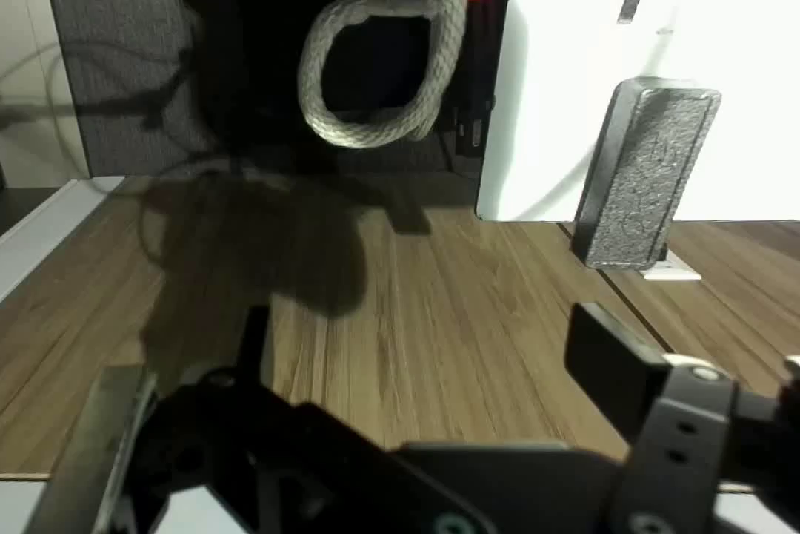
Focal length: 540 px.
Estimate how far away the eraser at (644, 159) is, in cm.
35.8
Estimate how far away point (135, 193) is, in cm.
125.4
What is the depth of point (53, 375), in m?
0.697
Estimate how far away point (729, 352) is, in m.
0.677
